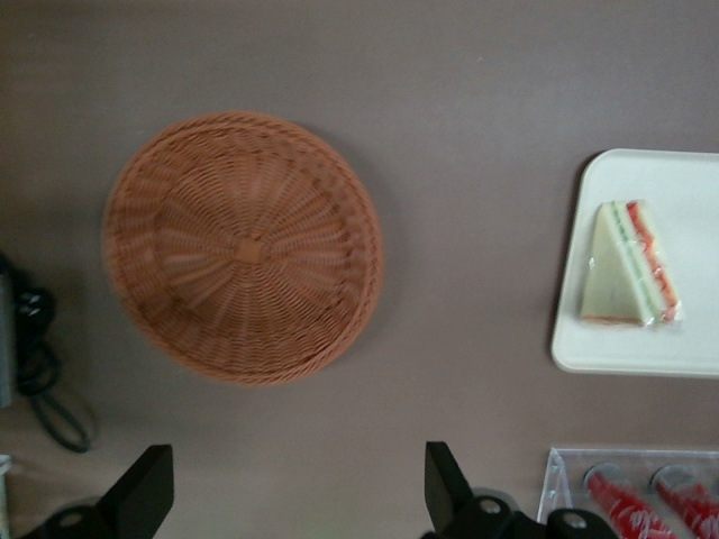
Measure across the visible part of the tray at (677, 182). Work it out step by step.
Real size ≈ 27.3 cm
Edges: (634, 372), (643, 150)
Size in pixels = √((643 − 634)² + (372 − 150)²) = 222 px
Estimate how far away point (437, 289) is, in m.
0.52
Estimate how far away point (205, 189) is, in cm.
47.3
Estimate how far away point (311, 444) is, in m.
0.58
